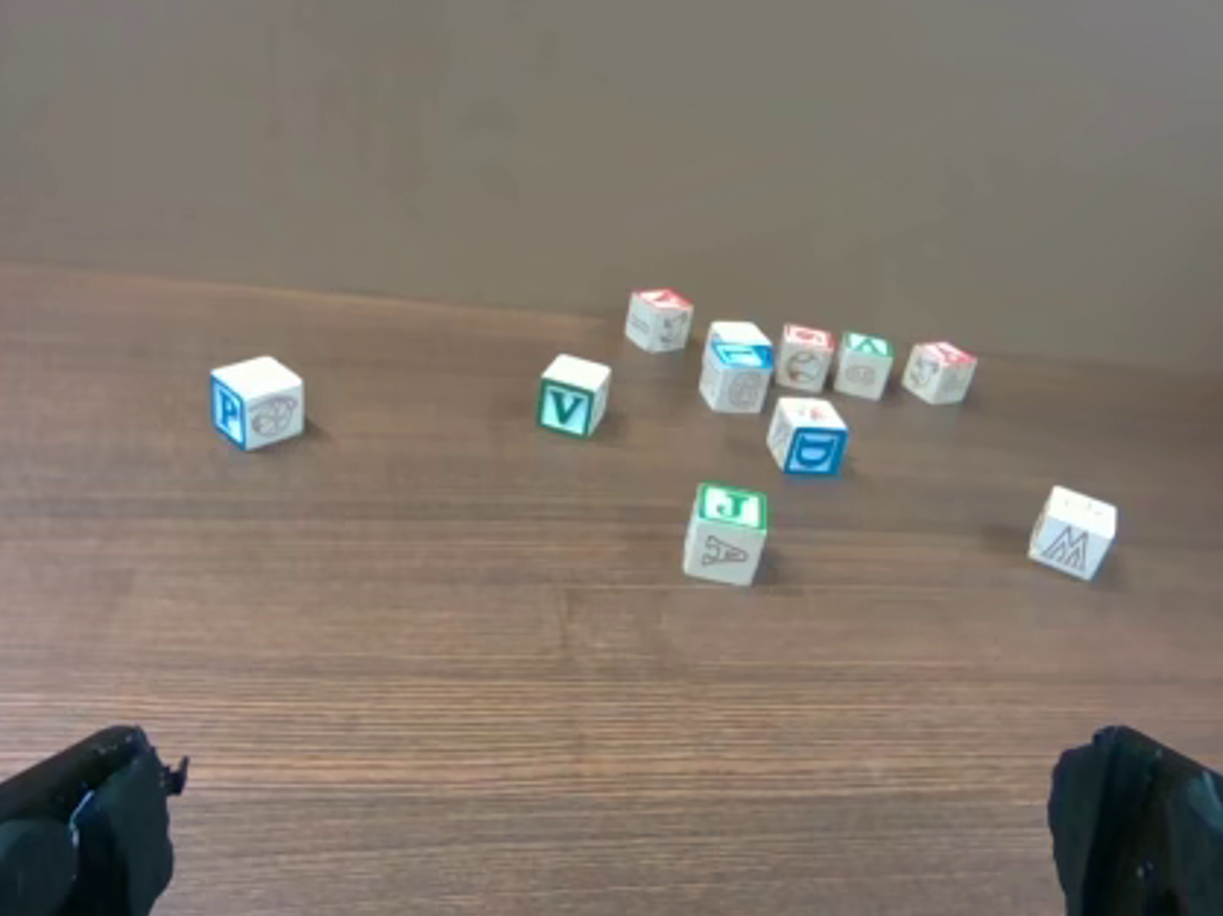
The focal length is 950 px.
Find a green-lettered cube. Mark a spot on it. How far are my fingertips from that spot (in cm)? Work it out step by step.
Where the fingertips would meet: pixel (619, 778), depth ≈ 9.5 cm
Green-lettered cube: pixel (572, 405), depth ≈ 48.5 cm
Ahead = object depth - fingertip depth = 48.5 - 9.5 = 39.0 cm
Right of the fingertips ≈ -2.8 cm
Down from the fingertips ≈ -5.2 cm
Distance = sqrt(ahead^2 + right^2 + down^2) = sqrt(39.0^2 + (-2.8)^2 + (-5.2)^2) = 39.4 cm
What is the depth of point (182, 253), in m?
0.568
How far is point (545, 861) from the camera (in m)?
0.279
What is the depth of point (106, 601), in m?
0.336
